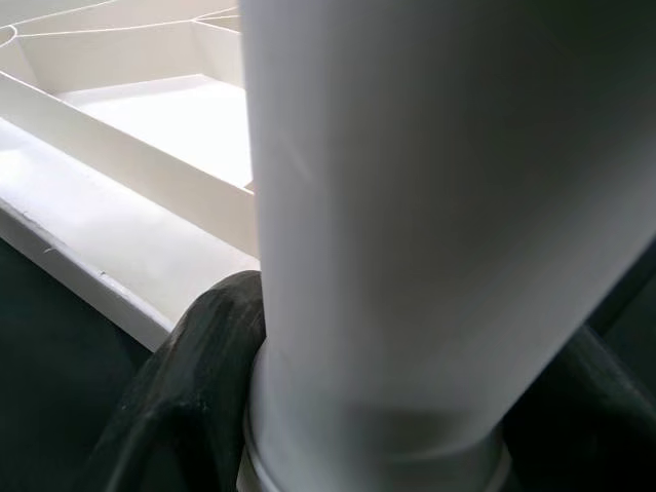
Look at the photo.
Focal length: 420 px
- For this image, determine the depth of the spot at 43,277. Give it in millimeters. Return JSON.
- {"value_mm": 168}
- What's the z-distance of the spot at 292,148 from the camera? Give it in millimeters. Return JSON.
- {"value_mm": 51}
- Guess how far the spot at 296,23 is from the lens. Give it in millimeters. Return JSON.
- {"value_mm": 43}
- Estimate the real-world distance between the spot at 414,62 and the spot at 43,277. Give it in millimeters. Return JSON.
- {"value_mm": 181}
